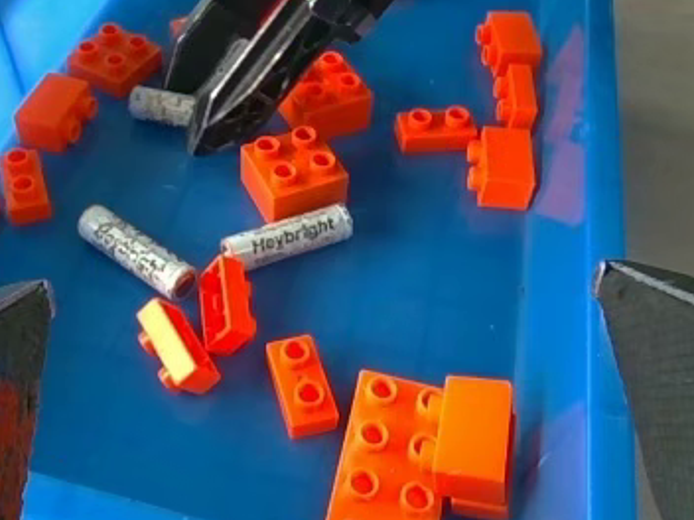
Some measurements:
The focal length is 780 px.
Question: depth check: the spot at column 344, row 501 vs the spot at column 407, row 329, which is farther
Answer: The spot at column 407, row 329 is the farther one.

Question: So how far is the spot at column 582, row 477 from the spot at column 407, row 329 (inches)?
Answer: It comes to 3.4 inches.

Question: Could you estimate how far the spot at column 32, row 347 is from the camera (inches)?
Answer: 3.5 inches, roughly.

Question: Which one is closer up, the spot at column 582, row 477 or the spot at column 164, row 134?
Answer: The spot at column 582, row 477 is closest.

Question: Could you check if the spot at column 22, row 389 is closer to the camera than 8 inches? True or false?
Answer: True.

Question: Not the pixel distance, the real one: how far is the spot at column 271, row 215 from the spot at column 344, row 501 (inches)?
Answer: The distance is about 4.1 inches.

